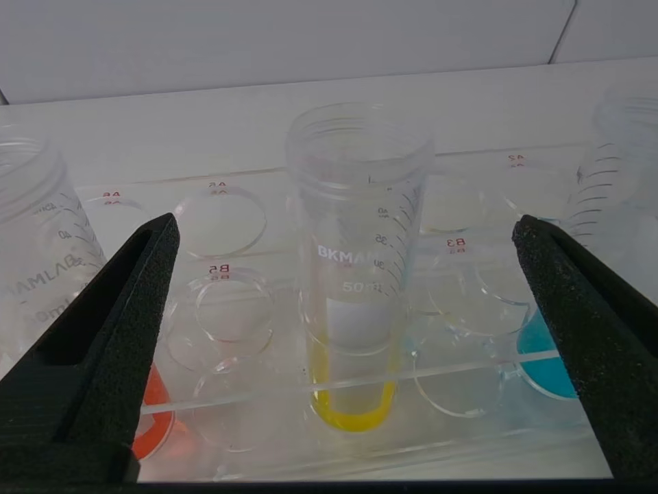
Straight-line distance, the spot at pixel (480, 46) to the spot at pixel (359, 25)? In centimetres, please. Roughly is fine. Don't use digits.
Nine centimetres.
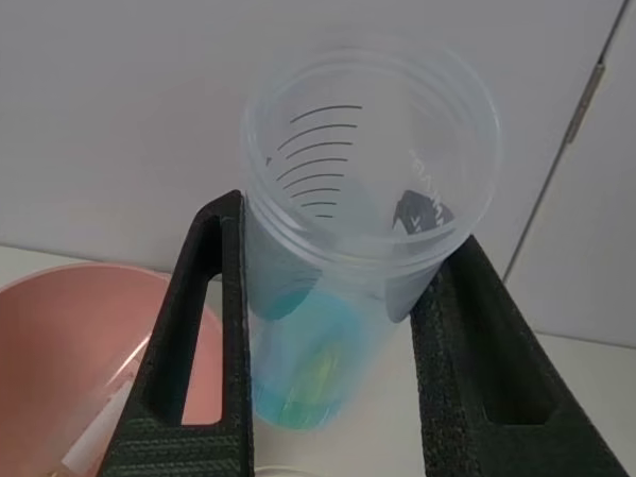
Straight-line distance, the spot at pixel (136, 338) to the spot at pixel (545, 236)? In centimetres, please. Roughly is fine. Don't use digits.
Twenty-four centimetres.
